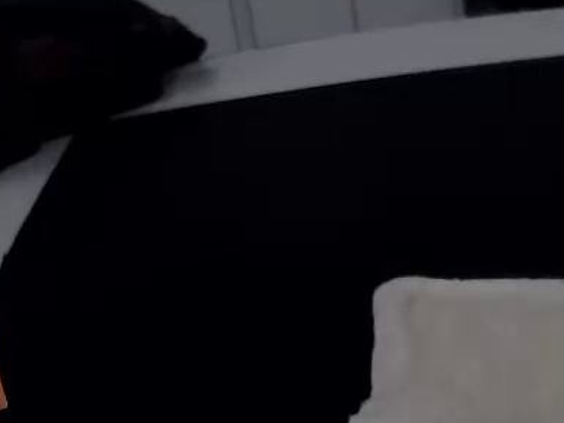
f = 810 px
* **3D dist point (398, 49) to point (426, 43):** 0.038 meters
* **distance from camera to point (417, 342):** 0.435 meters
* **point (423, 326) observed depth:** 0.447 meters
